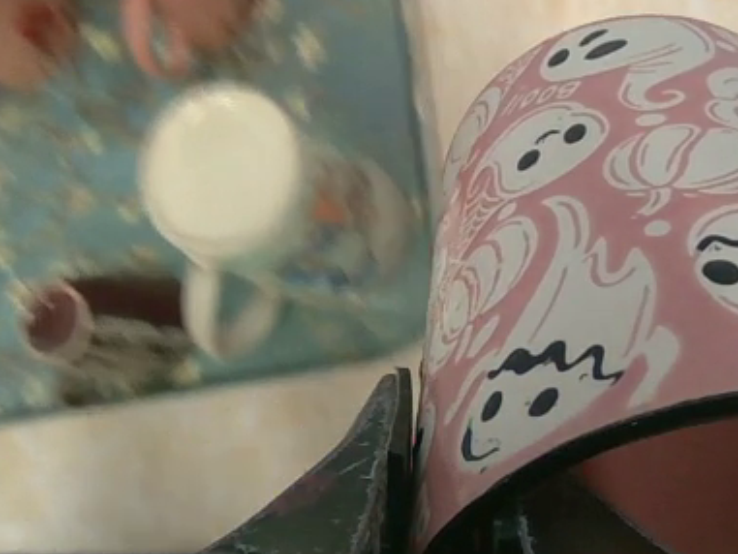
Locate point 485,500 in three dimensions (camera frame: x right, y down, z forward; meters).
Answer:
(0.013, 0.024, 0.090)

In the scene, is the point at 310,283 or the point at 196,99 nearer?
the point at 196,99

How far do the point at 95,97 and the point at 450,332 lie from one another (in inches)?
19.34

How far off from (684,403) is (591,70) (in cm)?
7.6

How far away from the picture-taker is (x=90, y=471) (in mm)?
533

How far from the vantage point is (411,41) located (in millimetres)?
494

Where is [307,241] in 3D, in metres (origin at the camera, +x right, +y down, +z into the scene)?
(-0.026, -0.016, 0.379)

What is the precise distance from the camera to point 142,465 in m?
0.522

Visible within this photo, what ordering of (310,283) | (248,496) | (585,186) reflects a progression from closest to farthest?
(585,186), (310,283), (248,496)

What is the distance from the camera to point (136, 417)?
52.7 centimetres

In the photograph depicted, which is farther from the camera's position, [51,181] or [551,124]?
[51,181]

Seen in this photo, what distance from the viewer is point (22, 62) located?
0.552 metres

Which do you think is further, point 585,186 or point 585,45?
point 585,45

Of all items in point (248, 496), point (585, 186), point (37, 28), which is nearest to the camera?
point (585, 186)

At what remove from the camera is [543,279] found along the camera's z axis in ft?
0.357

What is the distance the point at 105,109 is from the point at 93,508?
9.76 inches

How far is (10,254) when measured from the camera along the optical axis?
22.28 inches

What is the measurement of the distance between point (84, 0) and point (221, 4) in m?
0.125

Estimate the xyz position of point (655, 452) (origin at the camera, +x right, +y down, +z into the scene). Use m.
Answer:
(0.053, 0.033, 0.150)

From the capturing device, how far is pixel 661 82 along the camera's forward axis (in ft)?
0.433

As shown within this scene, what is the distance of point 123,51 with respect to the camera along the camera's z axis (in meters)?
0.559

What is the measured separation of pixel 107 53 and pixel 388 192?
233 mm
